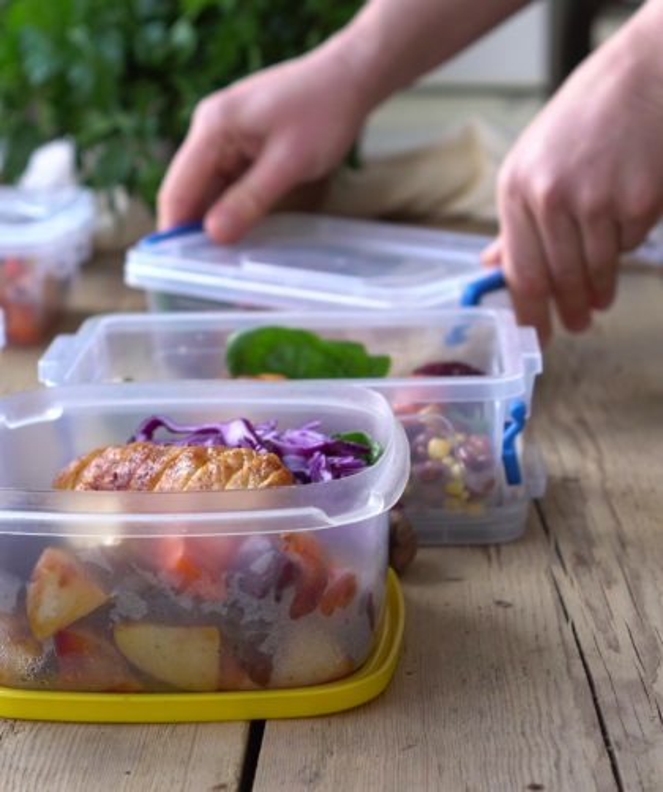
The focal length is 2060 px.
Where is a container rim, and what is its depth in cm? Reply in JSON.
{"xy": [329, 317], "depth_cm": 91.5}
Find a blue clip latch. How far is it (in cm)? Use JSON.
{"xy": [512, 444], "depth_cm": 81.8}
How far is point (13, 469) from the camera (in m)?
0.75
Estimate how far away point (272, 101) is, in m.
1.11
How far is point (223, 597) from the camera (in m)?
0.68
